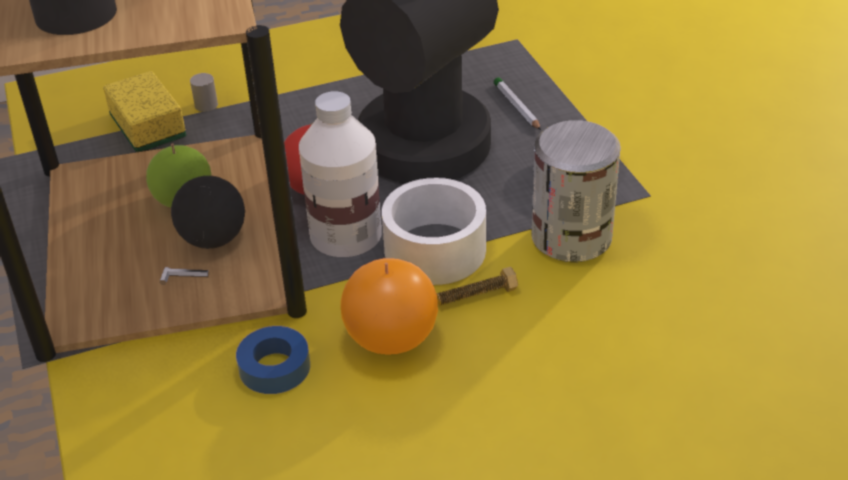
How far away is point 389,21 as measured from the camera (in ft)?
3.495

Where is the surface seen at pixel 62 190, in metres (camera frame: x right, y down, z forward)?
(-0.355, -0.049, 1.169)

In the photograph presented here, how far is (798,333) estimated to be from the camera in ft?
3.284

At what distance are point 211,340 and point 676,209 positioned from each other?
1.480 ft

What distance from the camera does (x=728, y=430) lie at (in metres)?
0.924

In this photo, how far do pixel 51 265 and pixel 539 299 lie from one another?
0.444 metres

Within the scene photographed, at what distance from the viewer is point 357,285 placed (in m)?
0.964

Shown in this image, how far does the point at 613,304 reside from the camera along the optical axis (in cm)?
103.5

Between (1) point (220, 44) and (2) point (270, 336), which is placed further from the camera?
(2) point (270, 336)

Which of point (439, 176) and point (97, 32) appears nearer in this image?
point (97, 32)

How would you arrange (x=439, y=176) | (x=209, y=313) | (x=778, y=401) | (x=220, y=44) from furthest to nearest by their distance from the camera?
(x=439, y=176), (x=209, y=313), (x=778, y=401), (x=220, y=44)

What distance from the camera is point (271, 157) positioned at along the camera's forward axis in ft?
3.018

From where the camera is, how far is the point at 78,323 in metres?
1.026

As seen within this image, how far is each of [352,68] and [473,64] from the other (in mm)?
136

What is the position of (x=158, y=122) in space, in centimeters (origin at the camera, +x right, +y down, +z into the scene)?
(-27.1, -12.0, 121.7)

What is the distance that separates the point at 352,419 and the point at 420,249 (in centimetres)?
17.0

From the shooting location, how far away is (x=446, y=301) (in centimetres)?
103.2
